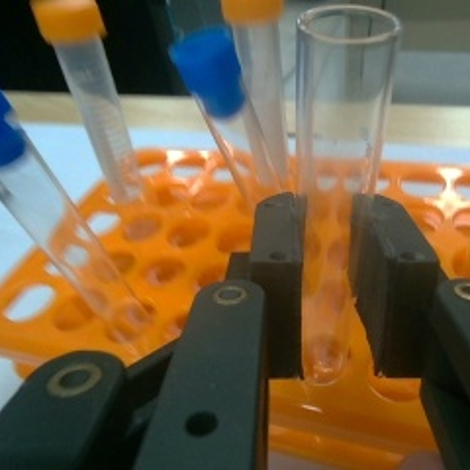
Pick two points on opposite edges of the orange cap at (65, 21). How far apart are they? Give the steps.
True span ≈ 2.2 cm
Opposite edges: (36, 21), (100, 21)
Span in pixels = 100 - 36 = 64 px
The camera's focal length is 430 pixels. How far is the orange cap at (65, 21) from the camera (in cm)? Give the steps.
Distance = focal length · true span / span in pixels = 430 · 2.2 / 64 = 14.8 cm
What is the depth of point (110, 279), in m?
0.132
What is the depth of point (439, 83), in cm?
190.4
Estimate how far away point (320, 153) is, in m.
0.080
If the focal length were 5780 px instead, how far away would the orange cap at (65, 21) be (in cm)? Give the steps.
Distance = focal length · true span / span in pixels = 5780 · 2.2 / 64 = 198.7 cm
